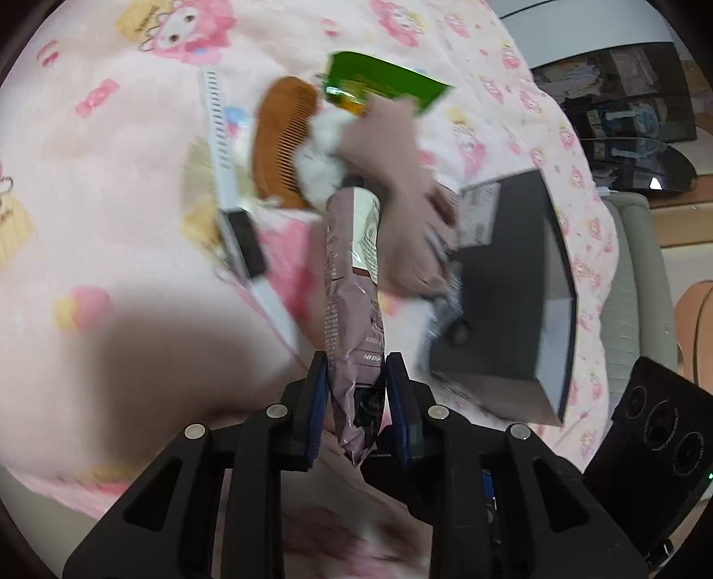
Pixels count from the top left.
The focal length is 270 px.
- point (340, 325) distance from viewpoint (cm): 11
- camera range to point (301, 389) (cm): 10
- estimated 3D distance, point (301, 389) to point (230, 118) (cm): 17
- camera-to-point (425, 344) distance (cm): 24
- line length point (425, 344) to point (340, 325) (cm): 15
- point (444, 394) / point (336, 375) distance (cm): 19
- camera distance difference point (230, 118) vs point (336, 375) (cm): 3
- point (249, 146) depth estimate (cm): 15
